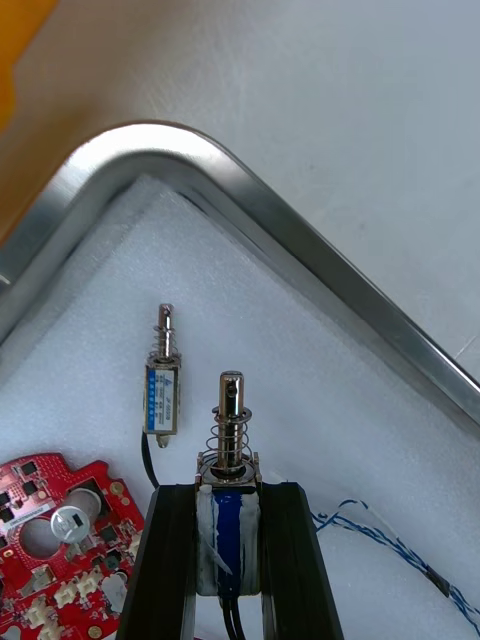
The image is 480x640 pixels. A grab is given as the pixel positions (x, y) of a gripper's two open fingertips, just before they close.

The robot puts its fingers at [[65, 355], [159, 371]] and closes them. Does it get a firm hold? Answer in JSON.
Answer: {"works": false, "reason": "finger_hits_object"}

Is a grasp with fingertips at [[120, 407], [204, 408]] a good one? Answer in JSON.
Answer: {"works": true}

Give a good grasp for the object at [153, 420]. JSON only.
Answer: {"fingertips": [[120, 361], [206, 364]]}

